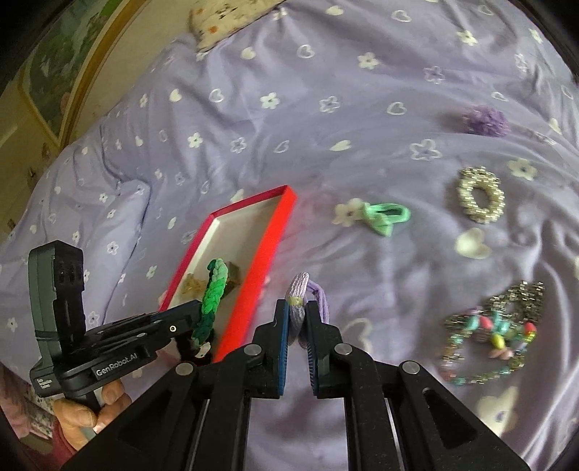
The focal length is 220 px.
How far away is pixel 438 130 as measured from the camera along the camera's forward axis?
25.4cm

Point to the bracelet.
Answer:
(214, 294)

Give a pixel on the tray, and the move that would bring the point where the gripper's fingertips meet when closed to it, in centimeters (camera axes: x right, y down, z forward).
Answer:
[253,286], offset (-4.7, 0.7, 12.1)

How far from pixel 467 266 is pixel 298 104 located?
1.526 feet

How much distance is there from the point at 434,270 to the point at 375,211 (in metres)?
0.092

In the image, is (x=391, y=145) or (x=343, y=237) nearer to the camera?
(x=343, y=237)

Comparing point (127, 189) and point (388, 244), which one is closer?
point (388, 244)

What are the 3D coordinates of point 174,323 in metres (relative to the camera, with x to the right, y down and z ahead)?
(-0.097, 0.061, 0.155)

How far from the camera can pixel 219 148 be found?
524 mm

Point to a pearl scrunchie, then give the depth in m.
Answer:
[480,198], 0.168 m

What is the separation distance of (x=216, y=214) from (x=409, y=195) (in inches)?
14.45

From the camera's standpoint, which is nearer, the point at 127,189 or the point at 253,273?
the point at 253,273

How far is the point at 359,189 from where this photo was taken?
27.0 centimetres

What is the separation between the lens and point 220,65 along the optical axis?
0.396 metres

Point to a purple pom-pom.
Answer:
[485,121]

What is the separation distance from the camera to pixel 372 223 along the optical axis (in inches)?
8.79

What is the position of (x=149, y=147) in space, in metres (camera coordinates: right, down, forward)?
(-0.483, -0.338, 0.573)

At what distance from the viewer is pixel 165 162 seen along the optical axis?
60.0 centimetres

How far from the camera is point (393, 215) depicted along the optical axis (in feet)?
0.685

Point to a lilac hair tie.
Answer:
(300, 301)

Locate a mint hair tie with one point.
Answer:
[387,216]

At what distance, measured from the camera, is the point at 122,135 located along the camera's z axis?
0.553 m

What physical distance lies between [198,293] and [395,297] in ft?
0.954
